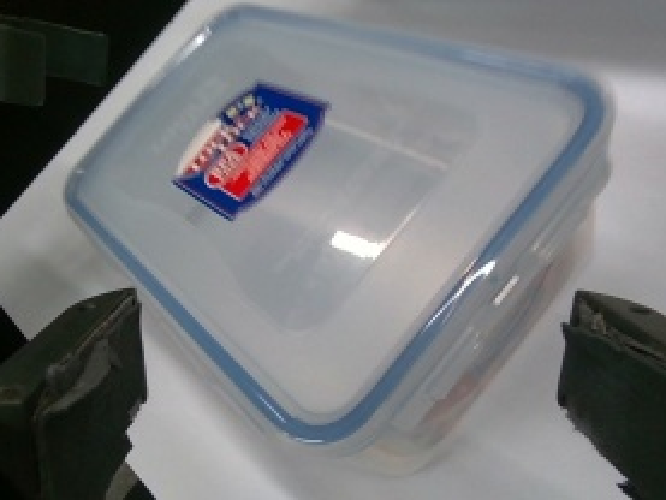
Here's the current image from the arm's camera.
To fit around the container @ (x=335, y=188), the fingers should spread 12.2 centimeters.
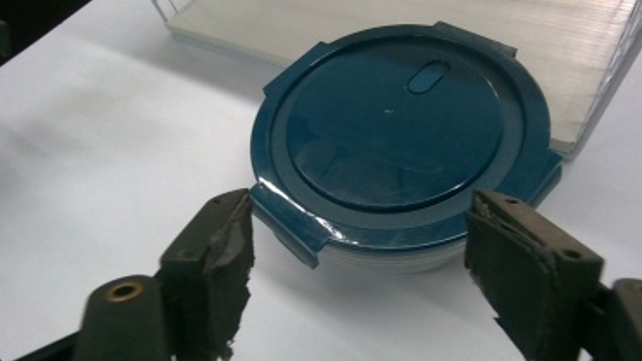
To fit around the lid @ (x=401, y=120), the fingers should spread 14.3 centimeters.
